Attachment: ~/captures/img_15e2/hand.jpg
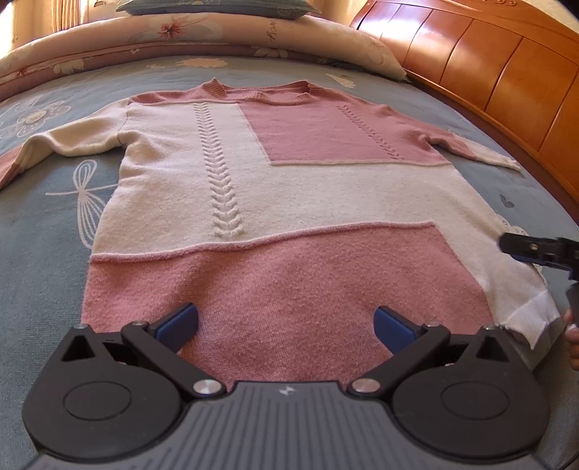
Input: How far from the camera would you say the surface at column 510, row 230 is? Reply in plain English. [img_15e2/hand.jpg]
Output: The surface at column 510, row 230 sits about 28.7 centimeters away.
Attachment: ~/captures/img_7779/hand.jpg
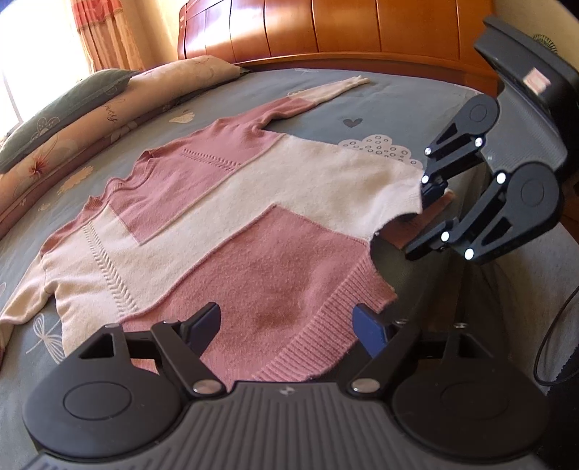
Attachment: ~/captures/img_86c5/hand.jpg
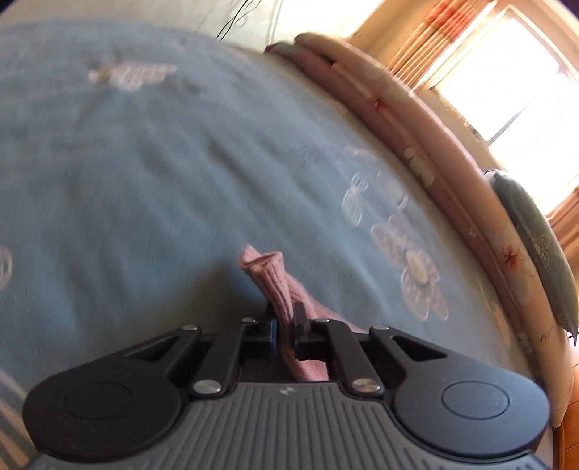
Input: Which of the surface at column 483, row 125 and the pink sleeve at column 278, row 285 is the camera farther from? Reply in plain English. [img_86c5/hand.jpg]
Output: The surface at column 483, row 125.
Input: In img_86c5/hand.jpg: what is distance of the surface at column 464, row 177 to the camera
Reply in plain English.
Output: The depth is 62.7 centimeters.
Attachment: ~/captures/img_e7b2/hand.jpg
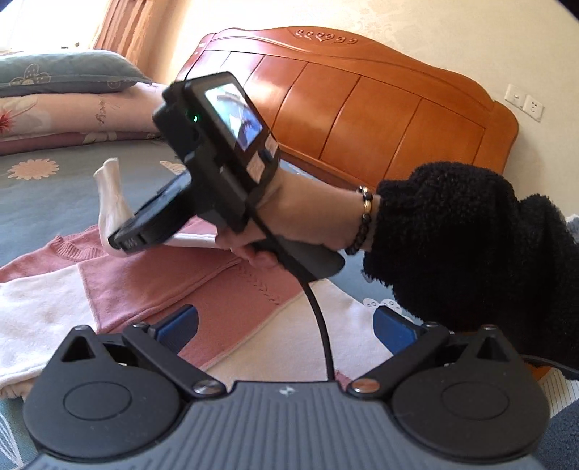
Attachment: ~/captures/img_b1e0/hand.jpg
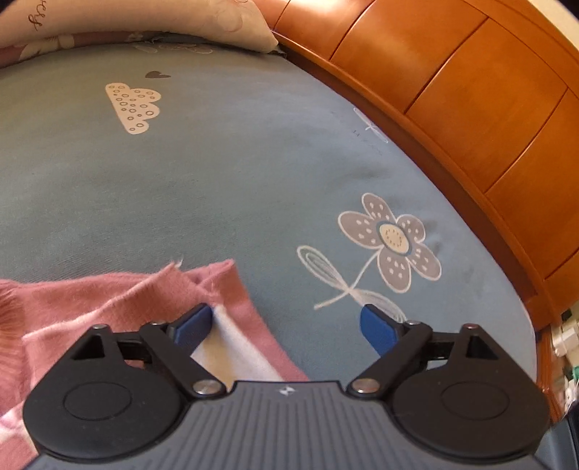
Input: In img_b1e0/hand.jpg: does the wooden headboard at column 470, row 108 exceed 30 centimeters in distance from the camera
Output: yep
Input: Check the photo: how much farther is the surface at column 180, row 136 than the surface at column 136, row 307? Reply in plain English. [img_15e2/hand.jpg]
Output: Estimated 13.6 centimeters.
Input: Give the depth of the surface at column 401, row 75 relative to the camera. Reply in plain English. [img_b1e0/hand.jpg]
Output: 49.1 centimeters from the camera.
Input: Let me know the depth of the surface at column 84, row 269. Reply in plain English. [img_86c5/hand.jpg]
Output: Estimated at 11.4 centimeters.
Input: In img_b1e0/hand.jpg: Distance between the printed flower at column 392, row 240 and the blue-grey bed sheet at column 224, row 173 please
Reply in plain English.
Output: About 20.5 centimeters.
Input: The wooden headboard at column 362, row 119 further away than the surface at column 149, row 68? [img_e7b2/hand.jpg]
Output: nope
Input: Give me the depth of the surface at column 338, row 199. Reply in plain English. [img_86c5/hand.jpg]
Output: It's roughly 31.2 centimeters from the lens.
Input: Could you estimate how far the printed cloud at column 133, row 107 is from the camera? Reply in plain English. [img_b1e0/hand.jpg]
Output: Roughly 24.3 centimeters.
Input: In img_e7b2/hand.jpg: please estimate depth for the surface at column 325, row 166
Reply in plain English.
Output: That's 95.3 centimeters.
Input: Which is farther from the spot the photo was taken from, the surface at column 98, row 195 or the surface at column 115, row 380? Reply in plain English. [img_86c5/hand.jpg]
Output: That would be the surface at column 98, row 195.
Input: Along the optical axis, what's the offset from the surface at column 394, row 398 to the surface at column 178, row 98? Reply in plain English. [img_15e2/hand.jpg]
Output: 30.2 centimeters farther.
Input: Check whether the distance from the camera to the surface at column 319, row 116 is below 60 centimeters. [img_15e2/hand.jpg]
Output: yep
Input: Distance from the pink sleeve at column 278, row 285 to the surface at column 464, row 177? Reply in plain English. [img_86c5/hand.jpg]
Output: About 74.1 centimeters apart.
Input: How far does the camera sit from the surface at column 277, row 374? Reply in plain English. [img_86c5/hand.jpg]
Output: Depth: 13.7 centimeters.
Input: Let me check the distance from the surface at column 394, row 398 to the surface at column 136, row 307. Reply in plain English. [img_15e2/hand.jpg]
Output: approx 13.6 centimeters
